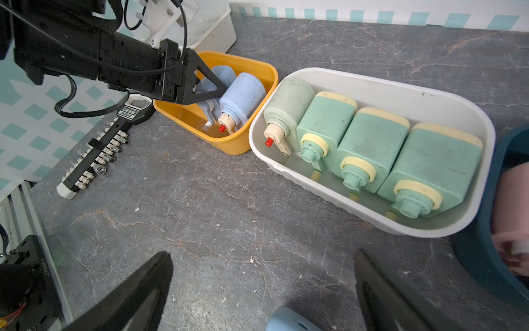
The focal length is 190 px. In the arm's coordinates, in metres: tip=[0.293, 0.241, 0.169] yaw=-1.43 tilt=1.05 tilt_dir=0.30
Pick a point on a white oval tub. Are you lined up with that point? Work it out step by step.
White oval tub: pixel (386, 93)
Going straight down, the gripper lands at: (296, 278)
Offset right in the image ≈ 0.147 m
Offset up in the image ≈ 0.197 m
Image right, in the arm's axes = (cos(yaw), sin(yaw)) = (cos(-1.43), sin(-1.43)) = (0.140, -0.990)
Image up, in the arm's axes = (-sin(yaw), cos(yaw)) = (0.990, 0.140)
Move = offset right × image right + offset up × image up = 0.147 × (0.140, -0.990) + 0.197 × (0.990, 0.140) = (0.216, -0.118) m
Goal = tip + move = (0.293, 0.241) + (0.216, -0.118) = (0.509, 0.123) m
Distance to move = √(0.216² + (-0.118)²) = 0.246 m
Lined up (within 0.02 m)? 0.246 ≥ 0.02, so no
